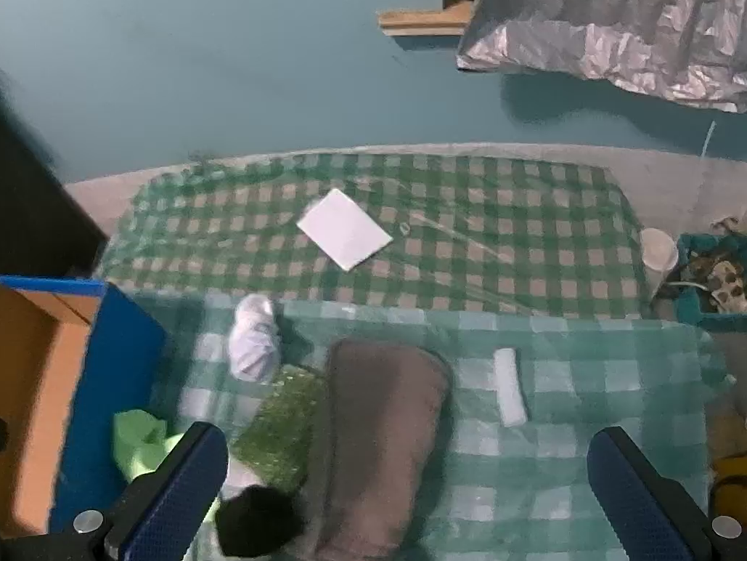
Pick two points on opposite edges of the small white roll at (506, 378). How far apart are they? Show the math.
True span ≈ 7.0 cm
Edge pixels: (501, 348), (515, 426)
Span in the image = sqrt((515 - 501)^2 + (426 - 348)^2) = 79 px
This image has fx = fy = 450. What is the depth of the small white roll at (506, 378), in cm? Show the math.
Depth = focal length * true span / span in the image = 450 * 7.0 / 79 = 39.9 cm
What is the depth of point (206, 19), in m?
0.630
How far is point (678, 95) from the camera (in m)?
0.596
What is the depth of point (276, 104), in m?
0.829
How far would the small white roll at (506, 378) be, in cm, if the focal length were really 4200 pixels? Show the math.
Depth = focal length * true span / span in the image = 4200 * 7.0 / 79 = 372.2 cm
